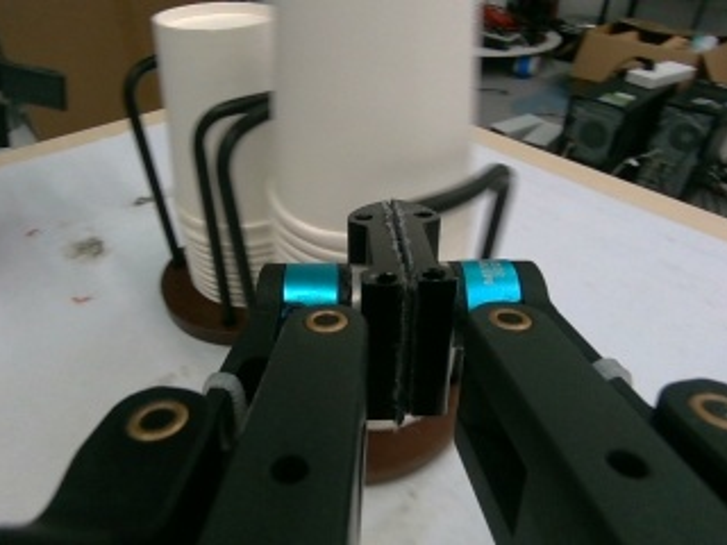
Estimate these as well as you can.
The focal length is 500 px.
Prompt: What's the depth to the point at 314,205?
Response: 153 mm

Prompt: The point at 339,182 or the point at 596,137, which one's closer?
Response: the point at 339,182

Prompt: What's the camera's distance to the point at 516,353?
Response: 63 mm

Prompt: How long would a straight line from the point at 314,205 to the point at 705,194 be?
Response: 1899 mm

Prompt: depth of the point at 650,244
Response: 349 mm

Prompt: Which has more distance from the camera: the point at 705,194 or the point at 241,518?
Response: the point at 705,194

Prompt: Determine the distance from the point at 339,182 to the point at 241,518.
Response: 113 mm

